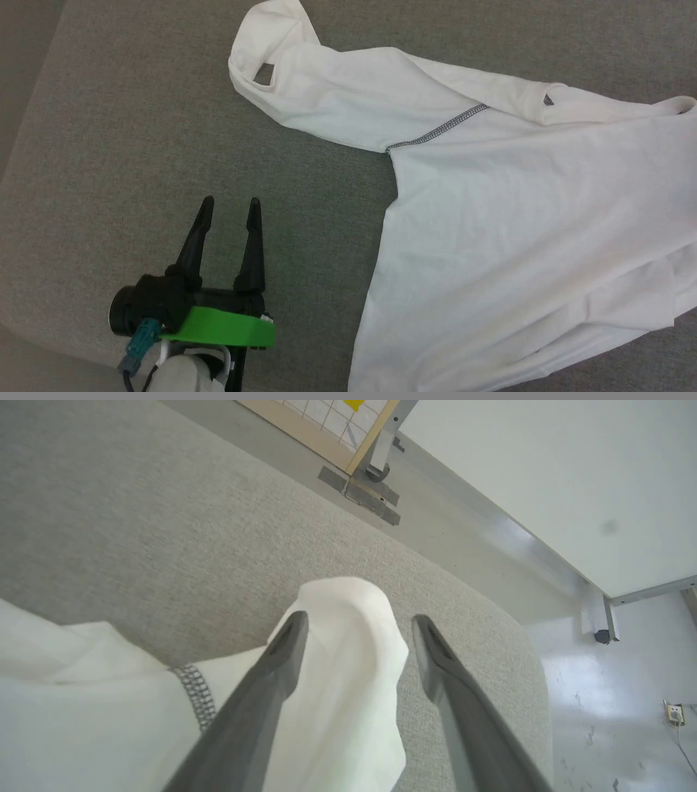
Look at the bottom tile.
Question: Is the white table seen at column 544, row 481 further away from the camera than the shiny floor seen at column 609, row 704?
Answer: Nope

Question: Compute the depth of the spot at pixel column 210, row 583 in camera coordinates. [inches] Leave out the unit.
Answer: 6

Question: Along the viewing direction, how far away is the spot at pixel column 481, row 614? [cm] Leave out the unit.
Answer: 27

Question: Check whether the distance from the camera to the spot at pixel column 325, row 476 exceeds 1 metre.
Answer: Nope

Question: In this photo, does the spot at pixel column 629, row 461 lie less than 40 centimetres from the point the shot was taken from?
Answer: Nope

